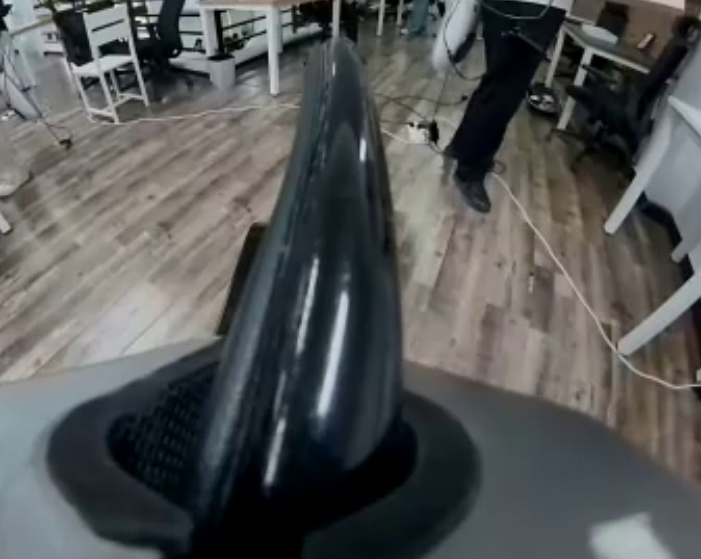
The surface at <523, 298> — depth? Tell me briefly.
Looks like 1.33 m.
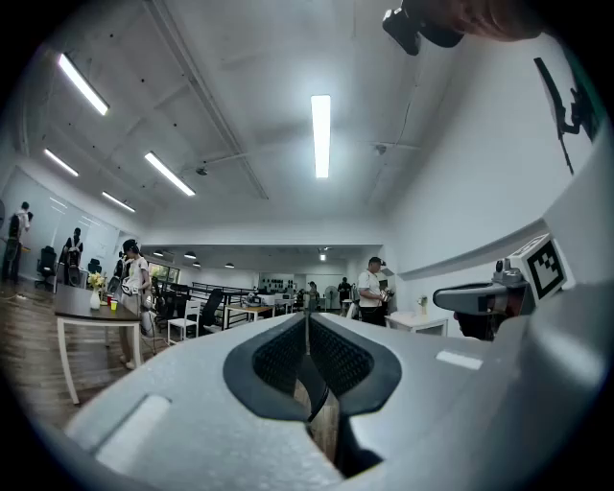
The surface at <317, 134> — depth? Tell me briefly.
Looks like 1.49 m.
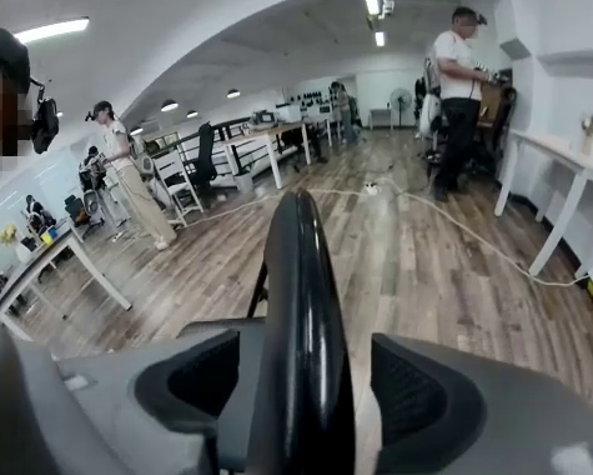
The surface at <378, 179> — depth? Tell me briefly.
Looks like 2.26 m.
